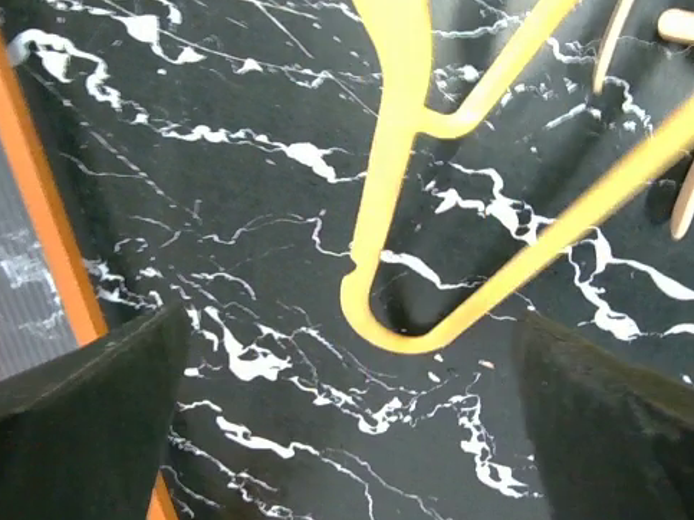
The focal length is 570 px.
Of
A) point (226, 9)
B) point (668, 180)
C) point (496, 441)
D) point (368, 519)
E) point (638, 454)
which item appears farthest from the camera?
point (368, 519)

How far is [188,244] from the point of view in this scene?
1.037ft

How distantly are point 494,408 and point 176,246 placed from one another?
194mm

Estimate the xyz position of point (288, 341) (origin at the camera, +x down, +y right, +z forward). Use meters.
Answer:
(0.045, -0.033, 0.315)

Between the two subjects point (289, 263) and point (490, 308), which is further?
point (289, 263)

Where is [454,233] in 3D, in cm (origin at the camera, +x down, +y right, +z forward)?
(-1.3, 5.1, 26.6)

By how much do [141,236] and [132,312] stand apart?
5.1cm

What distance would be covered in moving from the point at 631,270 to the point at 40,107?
0.322 metres

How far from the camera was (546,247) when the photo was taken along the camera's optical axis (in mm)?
215

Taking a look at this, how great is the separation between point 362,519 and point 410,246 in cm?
17.5

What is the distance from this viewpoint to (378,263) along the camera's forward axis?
281 mm

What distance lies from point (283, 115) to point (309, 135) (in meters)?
0.016

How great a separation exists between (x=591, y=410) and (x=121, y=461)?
86mm

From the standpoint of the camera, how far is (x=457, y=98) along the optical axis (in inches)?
9.70

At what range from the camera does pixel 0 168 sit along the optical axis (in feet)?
1.115

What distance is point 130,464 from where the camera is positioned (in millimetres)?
111

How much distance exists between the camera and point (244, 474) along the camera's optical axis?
35.8 cm

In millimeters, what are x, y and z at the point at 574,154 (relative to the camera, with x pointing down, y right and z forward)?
(-45, 97, 238)

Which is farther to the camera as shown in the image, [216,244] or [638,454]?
[216,244]

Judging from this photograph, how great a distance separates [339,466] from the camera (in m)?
0.331

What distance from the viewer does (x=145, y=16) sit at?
11.07 inches

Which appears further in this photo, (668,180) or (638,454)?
(668,180)

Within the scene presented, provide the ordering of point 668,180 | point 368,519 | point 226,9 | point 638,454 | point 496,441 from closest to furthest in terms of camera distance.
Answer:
point 638,454
point 668,180
point 226,9
point 496,441
point 368,519
